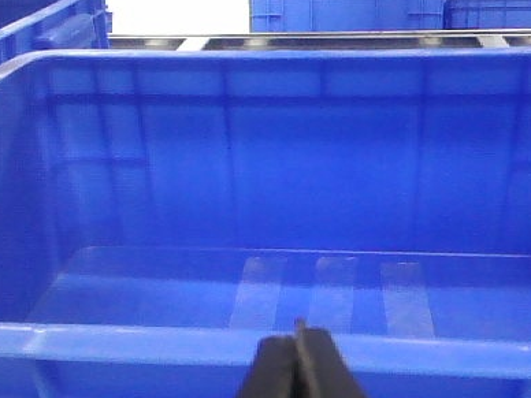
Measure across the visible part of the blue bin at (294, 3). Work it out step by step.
True size ≈ 41.8 cm
Opposite edges: (251, 4), (444, 1)
Apparent size = √((444 - 251)² + (4 - 1)²) = 193 px
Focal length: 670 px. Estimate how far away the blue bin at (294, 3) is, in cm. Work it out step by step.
Depth = focal length × true size / apparent size = 670 × 41.8 / 193 = 145.1 cm
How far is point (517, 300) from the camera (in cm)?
47.0
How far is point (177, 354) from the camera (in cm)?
18.6
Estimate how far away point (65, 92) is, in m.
0.490
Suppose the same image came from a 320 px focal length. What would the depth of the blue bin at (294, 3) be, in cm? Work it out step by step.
Depth = focal length × true size / apparent size = 320 × 41.8 / 193 = 69.3 cm
